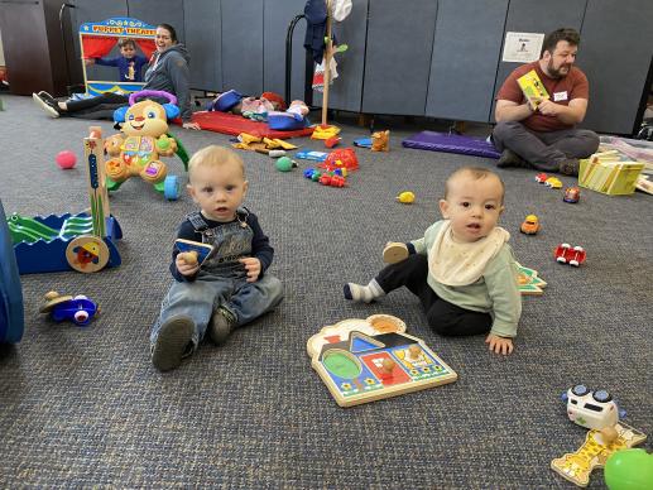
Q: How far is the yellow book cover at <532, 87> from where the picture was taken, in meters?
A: 4.31 meters
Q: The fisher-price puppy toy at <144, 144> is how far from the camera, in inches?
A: 140 inches
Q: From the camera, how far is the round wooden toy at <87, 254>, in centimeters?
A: 267 centimeters
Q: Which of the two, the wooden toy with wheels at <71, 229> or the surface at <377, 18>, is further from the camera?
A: the surface at <377, 18>
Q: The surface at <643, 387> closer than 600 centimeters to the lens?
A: yes
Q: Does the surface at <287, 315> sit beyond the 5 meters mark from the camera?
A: no
